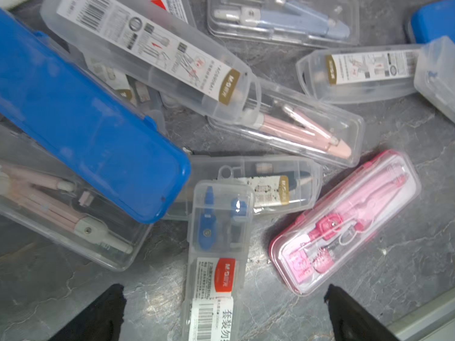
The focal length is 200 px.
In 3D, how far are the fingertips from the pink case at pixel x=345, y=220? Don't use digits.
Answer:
thirteen centimetres
